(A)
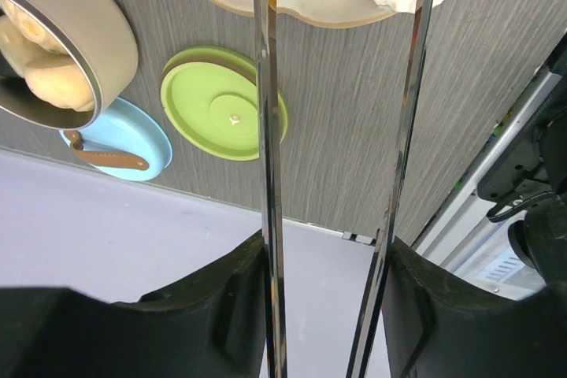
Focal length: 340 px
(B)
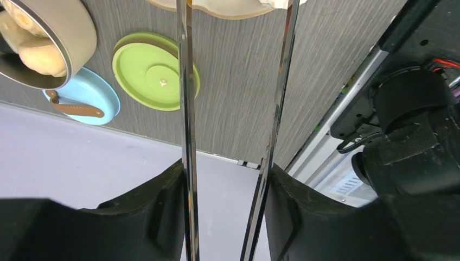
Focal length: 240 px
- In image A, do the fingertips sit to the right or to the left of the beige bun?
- right
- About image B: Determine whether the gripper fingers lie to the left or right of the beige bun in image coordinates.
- right
